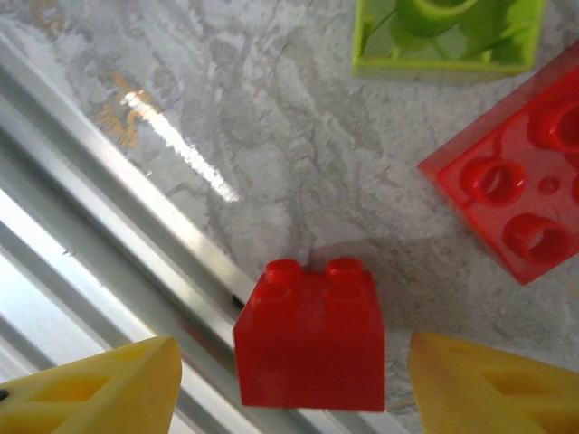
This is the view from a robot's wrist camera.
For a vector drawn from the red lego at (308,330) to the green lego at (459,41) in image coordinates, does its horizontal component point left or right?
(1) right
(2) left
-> 1
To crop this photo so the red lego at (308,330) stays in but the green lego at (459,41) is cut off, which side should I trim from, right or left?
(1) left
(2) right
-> 2
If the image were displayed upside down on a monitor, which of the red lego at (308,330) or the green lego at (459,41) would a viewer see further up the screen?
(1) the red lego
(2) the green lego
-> 1
